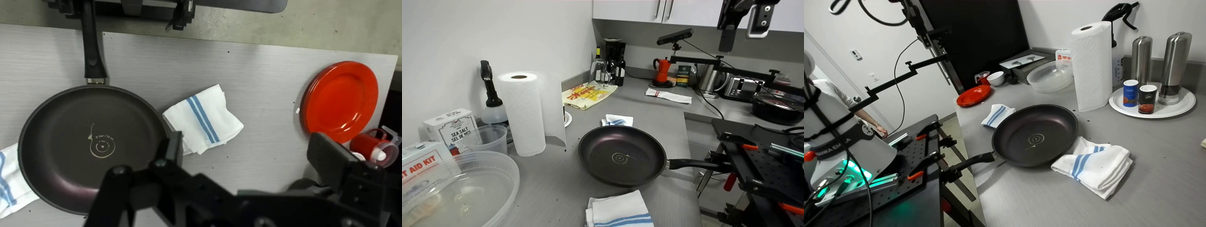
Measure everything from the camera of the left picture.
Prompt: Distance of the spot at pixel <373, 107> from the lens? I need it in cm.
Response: I'd say 69.6 centimeters.

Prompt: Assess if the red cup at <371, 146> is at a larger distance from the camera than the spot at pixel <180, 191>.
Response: Yep

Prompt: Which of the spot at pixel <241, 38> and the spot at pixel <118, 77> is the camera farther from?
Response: The spot at pixel <241, 38> is more distant.

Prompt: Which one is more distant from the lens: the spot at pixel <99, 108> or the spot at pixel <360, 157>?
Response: That's the spot at pixel <360, 157>.

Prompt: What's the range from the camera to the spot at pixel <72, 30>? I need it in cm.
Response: Roughly 48.3 centimeters.

